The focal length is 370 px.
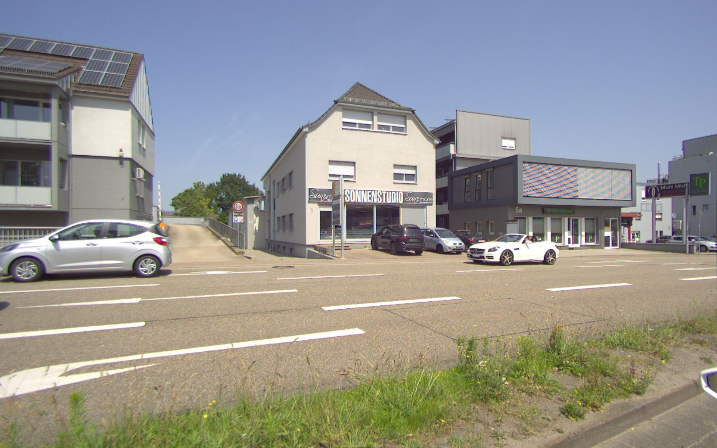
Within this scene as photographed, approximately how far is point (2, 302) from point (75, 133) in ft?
57.2

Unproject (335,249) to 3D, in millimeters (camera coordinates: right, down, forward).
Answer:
(-1525, 1278, 21812)

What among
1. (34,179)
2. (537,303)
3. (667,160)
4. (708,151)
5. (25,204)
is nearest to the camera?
(537,303)

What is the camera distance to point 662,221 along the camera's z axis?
59.2 meters

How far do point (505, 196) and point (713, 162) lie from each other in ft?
194

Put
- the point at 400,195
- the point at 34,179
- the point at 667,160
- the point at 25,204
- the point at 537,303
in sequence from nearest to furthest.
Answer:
1. the point at 537,303
2. the point at 25,204
3. the point at 34,179
4. the point at 400,195
5. the point at 667,160

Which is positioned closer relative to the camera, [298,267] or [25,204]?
[298,267]

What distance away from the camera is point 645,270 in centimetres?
1266

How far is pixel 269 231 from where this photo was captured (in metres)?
40.6

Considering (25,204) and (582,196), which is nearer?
(25,204)

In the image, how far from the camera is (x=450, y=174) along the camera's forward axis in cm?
3724

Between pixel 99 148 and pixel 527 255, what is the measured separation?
22.3m

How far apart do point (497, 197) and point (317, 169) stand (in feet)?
51.4

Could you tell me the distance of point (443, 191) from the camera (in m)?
42.2

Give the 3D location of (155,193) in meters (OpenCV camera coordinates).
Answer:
(-16.03, -2.47, 28.66)

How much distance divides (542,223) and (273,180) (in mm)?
25406

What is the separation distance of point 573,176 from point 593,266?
2047cm

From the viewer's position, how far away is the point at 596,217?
3365 cm

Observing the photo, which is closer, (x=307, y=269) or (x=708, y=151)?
(x=307, y=269)

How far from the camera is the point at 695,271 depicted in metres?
12.4

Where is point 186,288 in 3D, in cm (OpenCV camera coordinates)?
(-371, 125, 779)

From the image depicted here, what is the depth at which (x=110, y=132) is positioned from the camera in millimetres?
20207

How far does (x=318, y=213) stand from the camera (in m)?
24.5
